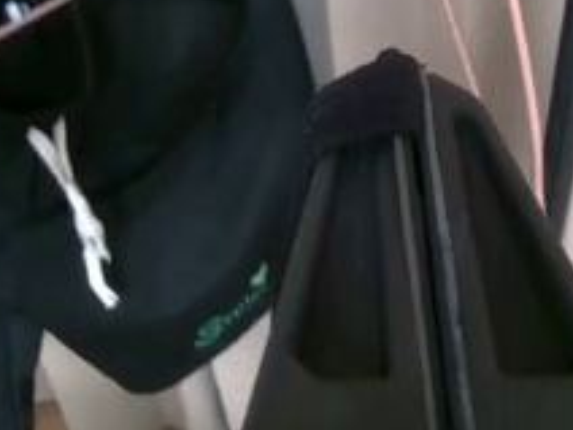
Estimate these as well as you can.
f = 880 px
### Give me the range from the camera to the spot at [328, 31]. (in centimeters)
about 63.3 centimetres

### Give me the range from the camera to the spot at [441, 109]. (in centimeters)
about 11.1 centimetres

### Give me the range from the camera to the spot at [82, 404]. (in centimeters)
about 123.9 centimetres

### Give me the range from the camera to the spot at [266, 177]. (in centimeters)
about 72.2 centimetres

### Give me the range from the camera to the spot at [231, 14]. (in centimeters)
about 62.0 centimetres

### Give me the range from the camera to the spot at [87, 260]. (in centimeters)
about 61.7 centimetres

